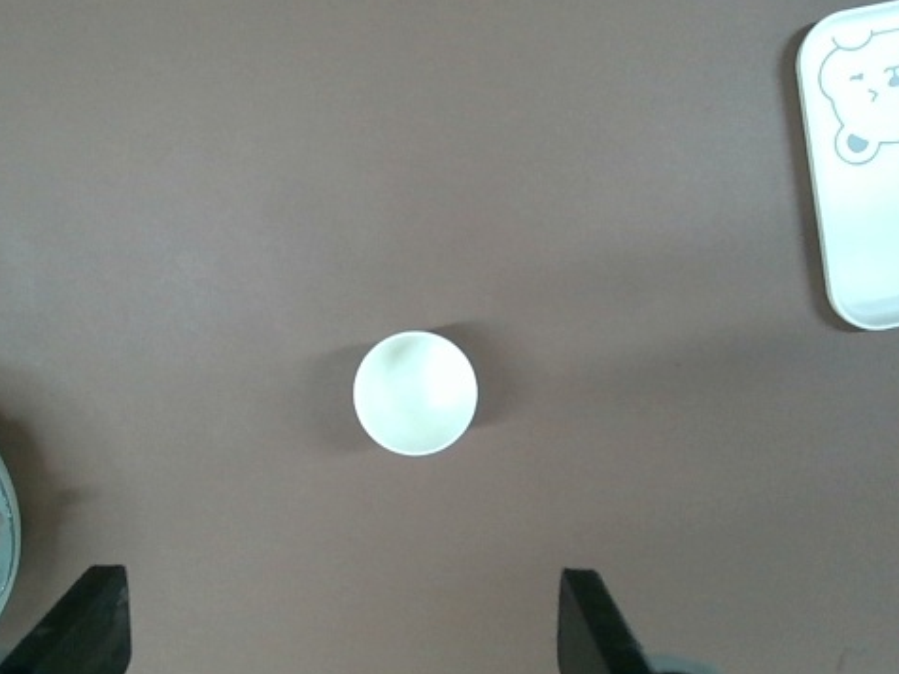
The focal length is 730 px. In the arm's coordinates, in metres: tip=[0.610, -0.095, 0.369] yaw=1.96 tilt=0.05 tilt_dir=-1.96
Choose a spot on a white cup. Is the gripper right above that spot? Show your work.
White cup: pixel (414, 380)
Going straight down, the gripper lands at: (393, 396)
Offset right in the image ≈ 0.015 m
Offset up in the image ≈ 0.009 m
Image right, in the arm's axes = (cos(yaw), sin(yaw)) = (cos(1.96), sin(1.96)) = (-0.379, 0.925)
Image up, in the arm's axes = (-sin(yaw), cos(yaw)) = (-0.925, -0.379)
Move = offset right * image right + offset up * image up = 0.015 * (-0.379, 0.925) + 0.009 * (-0.925, -0.379) = (-0.014, 0.010) m
New position = tip + move = (0.610, -0.095) + (-0.014, 0.010) = (0.596, -0.085) m
Distance to move = sqrt((-0.014)^2 + 0.010^2) = 0.017 m
Lined up (within 0.02 m)? 0.017 < 0.02, so yes
